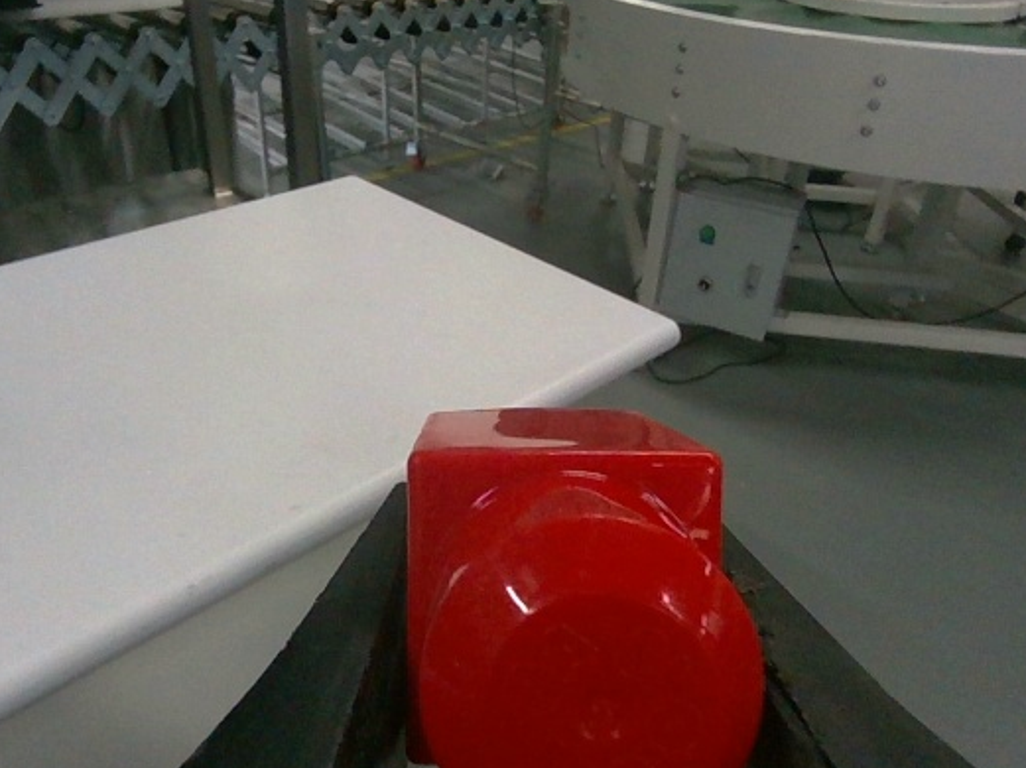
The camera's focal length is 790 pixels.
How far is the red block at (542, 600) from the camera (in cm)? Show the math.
True size ~ 3.0 cm
Edges: (408, 600), (741, 600)
Size in pixels = 741 - 408 = 333 px
Distance = focal length * true size / size in pixels = 790 * 3.0 / 333 = 7.1 cm
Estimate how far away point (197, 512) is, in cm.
46.7
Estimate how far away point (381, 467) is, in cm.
50.3
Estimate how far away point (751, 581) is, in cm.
7.5
